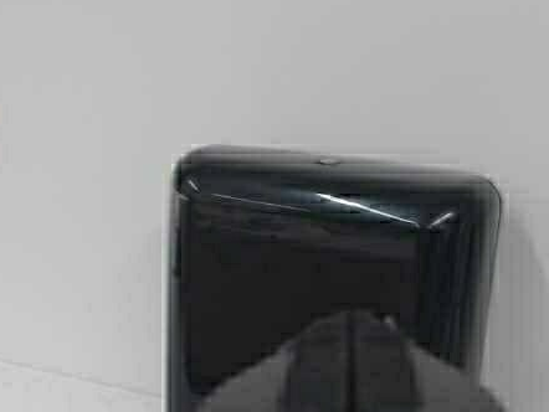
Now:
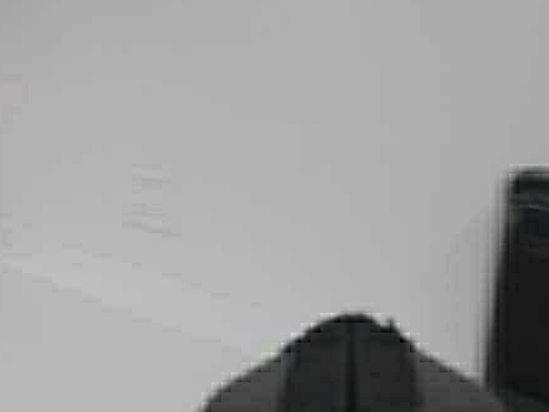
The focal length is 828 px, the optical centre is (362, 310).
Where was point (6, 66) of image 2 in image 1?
out of view
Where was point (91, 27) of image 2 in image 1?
out of view
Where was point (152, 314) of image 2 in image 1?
out of view
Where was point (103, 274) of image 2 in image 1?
out of view
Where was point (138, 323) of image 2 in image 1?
out of view
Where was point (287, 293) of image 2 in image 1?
out of view
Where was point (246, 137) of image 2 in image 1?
out of view
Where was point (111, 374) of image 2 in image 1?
out of view
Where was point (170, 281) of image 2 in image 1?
out of view
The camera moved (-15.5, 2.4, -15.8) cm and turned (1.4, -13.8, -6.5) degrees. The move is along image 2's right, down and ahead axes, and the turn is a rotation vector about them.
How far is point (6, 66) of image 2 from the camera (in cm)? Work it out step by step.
Match in image 1: out of view, so can't triangulate
Estimated depth: about 161.3 cm
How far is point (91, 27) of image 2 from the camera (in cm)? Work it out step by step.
Match in image 1: out of view, so can't triangulate
Estimated depth: about 146.2 cm
